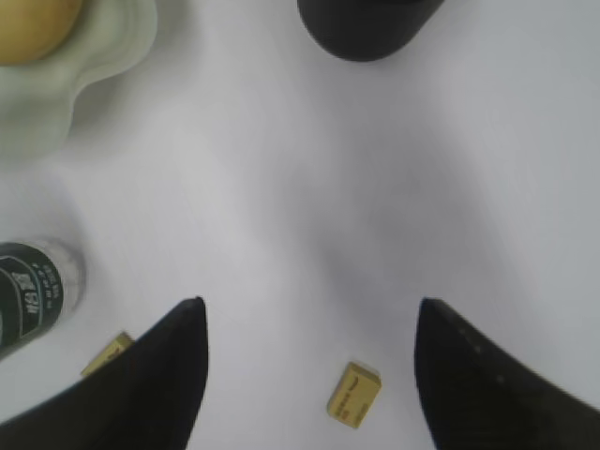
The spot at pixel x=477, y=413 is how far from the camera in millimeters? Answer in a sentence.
The spot at pixel x=477, y=413 lies at roughly 82 millimetres from the camera.

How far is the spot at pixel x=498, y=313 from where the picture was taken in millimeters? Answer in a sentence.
Seen from the camera, the spot at pixel x=498, y=313 lies at a depth of 289 millimetres.

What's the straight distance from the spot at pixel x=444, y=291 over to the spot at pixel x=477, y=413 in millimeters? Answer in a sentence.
Measured point to point, the spot at pixel x=444, y=291 and the spot at pixel x=477, y=413 are 214 millimetres apart.

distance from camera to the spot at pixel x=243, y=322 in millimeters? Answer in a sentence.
The picture puts the spot at pixel x=243, y=322 at a depth of 288 millimetres.

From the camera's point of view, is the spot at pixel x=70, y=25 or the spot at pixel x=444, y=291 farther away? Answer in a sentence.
Between the spot at pixel x=70, y=25 and the spot at pixel x=444, y=291, the one that lies farther from the camera is the spot at pixel x=444, y=291.

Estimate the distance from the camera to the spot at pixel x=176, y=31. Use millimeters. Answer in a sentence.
Seen from the camera, the spot at pixel x=176, y=31 lies at a depth of 272 millimetres.

